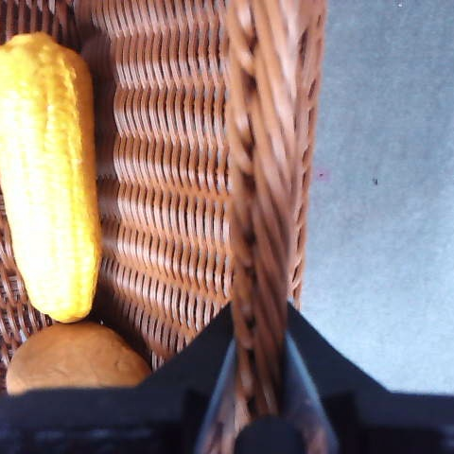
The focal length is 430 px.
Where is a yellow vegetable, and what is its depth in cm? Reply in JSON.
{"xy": [36, 80], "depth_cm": 18.5}
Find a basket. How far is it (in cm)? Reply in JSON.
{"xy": [158, 56], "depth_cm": 18.6}
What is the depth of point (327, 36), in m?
0.29
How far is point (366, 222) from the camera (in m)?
0.31
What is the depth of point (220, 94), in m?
0.17
